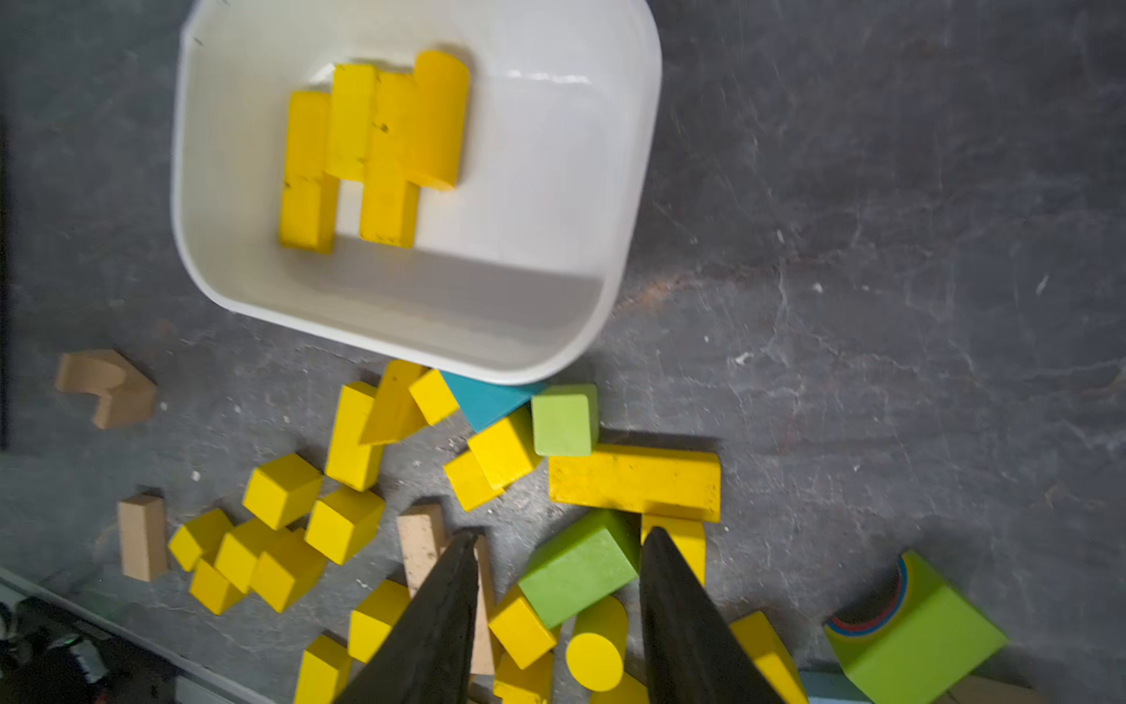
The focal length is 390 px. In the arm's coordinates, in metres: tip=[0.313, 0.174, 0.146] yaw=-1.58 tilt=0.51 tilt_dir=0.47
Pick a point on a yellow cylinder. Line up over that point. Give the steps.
Yellow cylinder: at (596, 651)
Spot straight below the gripper: (615, 431)
Offset right in the image: about -0.007 m
Offset up in the image: about -0.102 m
Image right, in the arm's axes = (cos(yaw), sin(yaw)) = (cos(-1.58), sin(-1.58)) = (-0.009, -1.000)
Image up, in the arm's axes = (-sin(yaw), cos(yaw)) = (1.000, -0.009)
Move = offset right * image right + offset up * image up = -0.007 * (-0.009, -1.000) + (-0.102) * (1.000, -0.009) = (-0.102, 0.008) m
Target = tip + move = (0.313, 0.174) + (-0.102, 0.008) = (0.211, 0.182) m
Distance to move = sqrt((-0.102)^2 + 0.008^2) = 0.102 m
Lined up before moving (within 0.02 m)? 0.102 >= 0.02, so no
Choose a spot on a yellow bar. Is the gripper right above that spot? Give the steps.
Yellow bar: at (307, 230)
Spot straight below the gripper: (615, 431)
Offset right in the image: about -0.193 m
Offset up in the image: about 0.112 m
Image right, in the arm's axes = (cos(yaw), sin(yaw)) = (cos(-1.58), sin(-1.58)) = (-0.009, -1.000)
Image up, in the arm's axes = (-sin(yaw), cos(yaw)) = (1.000, -0.009)
Move = offset right * image right + offset up * image up = -0.193 * (-0.009, -1.000) + 0.112 * (1.000, -0.009) = (0.114, 0.192) m
Target = tip + move = (0.313, 0.174) + (0.114, 0.192) = (0.427, 0.366) m
Distance to move = sqrt(0.114^2 + 0.192^2) = 0.223 m
Lined up (within 0.02 m)? 0.223 >= 0.02, so no
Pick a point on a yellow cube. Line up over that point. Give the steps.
Yellow cube: at (283, 487)
Spot straight below the gripper: (615, 431)
Offset right in the image: about -0.211 m
Offset up in the image: about -0.042 m
Image right, in the arm's axes = (cos(yaw), sin(yaw)) = (cos(-1.58), sin(-1.58)) = (-0.009, -1.000)
Image up, in the arm's axes = (-sin(yaw), cos(yaw)) = (1.000, -0.009)
Move = offset right * image right + offset up * image up = -0.211 * (-0.009, -1.000) + (-0.042) * (1.000, -0.009) = (-0.040, 0.211) m
Target = tip + move = (0.313, 0.174) + (-0.040, 0.211) = (0.273, 0.385) m
Distance to move = sqrt((-0.040)^2 + 0.211^2) = 0.215 m
Lined up before moving (within 0.02 m)? 0.215 >= 0.02, so no
